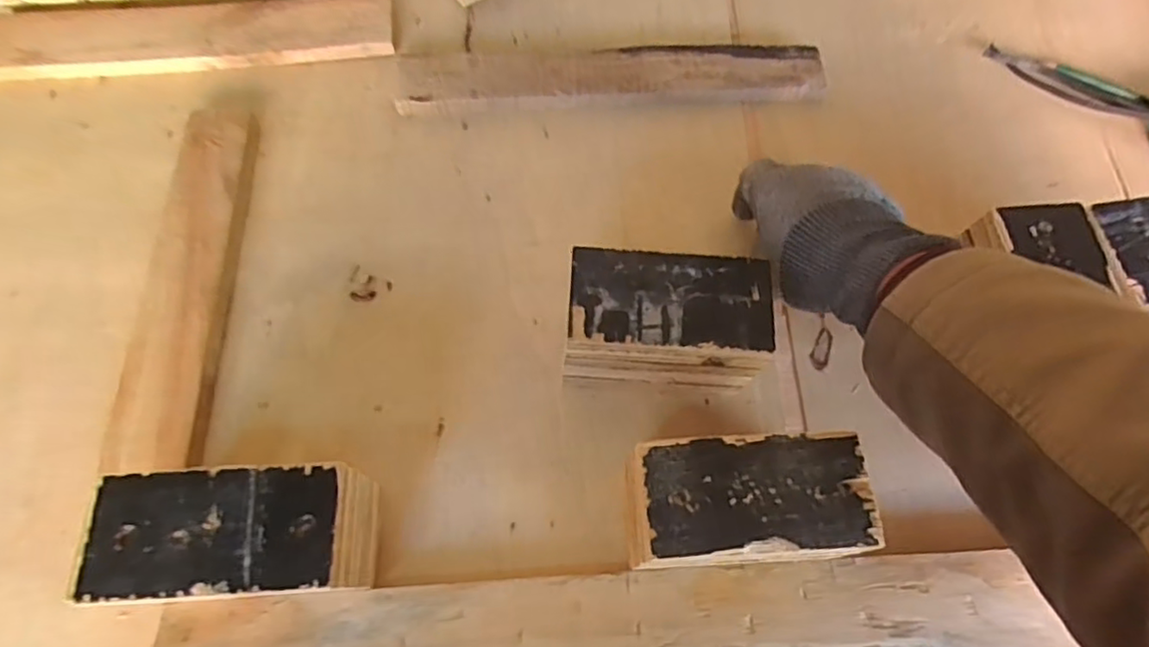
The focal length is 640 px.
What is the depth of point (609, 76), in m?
0.516
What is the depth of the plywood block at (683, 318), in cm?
39.7
